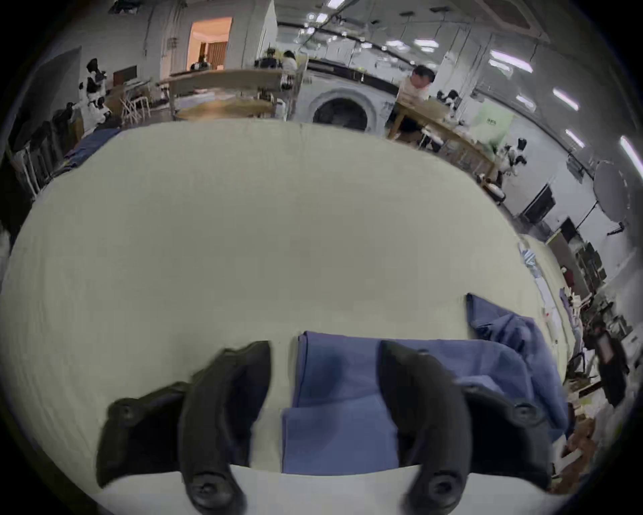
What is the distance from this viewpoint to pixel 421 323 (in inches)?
8.12

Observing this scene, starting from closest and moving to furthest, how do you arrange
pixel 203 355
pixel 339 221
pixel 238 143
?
pixel 203 355, pixel 339 221, pixel 238 143

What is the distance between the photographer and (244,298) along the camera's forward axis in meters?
0.18

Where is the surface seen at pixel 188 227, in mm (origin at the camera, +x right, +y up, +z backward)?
(-173, 39, -207)

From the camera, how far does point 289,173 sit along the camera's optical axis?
0.33 m

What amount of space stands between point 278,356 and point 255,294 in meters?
0.07

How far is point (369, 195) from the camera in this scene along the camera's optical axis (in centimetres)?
34.6

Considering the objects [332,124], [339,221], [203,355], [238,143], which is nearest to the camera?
[203,355]

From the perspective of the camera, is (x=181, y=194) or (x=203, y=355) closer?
(x=203, y=355)

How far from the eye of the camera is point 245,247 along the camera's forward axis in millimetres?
213

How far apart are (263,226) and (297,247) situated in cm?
5.6

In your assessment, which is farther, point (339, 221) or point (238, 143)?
point (238, 143)

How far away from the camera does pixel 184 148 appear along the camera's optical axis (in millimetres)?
323

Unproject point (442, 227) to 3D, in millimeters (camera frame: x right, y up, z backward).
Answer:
(260, 66, -354)

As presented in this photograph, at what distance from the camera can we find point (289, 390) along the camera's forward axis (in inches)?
5.42

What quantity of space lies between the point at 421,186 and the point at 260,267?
46.7 cm

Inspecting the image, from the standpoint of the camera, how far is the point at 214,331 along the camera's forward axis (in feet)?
0.49

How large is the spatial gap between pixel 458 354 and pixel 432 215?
29.7cm

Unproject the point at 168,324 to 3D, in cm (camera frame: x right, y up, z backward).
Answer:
(-14.8, -6.4, -13.7)

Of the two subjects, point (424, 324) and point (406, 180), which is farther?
point (406, 180)

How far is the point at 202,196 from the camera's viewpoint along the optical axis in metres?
0.24

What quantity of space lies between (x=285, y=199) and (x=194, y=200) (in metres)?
0.14

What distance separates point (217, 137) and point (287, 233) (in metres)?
0.39
